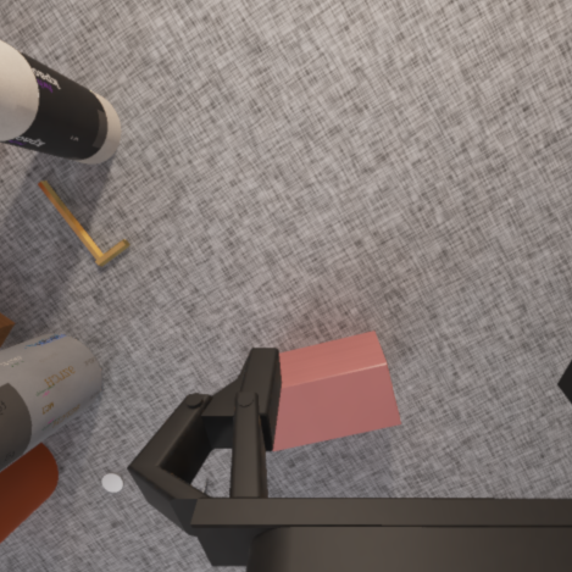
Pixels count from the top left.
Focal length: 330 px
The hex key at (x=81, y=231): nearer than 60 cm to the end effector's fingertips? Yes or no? Yes.
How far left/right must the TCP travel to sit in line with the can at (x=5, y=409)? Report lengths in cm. left 23
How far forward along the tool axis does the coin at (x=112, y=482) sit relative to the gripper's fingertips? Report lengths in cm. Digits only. 7
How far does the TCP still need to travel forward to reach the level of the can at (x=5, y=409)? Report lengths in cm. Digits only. 4
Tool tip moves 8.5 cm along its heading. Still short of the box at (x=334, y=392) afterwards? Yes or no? No.
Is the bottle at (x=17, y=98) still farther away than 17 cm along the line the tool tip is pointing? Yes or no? No.
